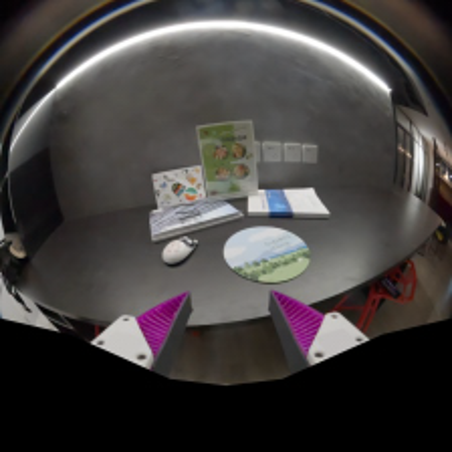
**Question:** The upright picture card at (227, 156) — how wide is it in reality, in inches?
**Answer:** 8 inches

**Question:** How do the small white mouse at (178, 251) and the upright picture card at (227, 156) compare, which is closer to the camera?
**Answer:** It looks like the small white mouse is nearer.

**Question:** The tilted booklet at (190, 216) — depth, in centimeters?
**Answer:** About 60 centimeters from the camera.

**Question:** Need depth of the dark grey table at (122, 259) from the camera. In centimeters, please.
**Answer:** 43 centimeters or so.

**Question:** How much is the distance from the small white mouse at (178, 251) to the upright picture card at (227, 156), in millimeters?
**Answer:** Straight line: 425 millimeters.

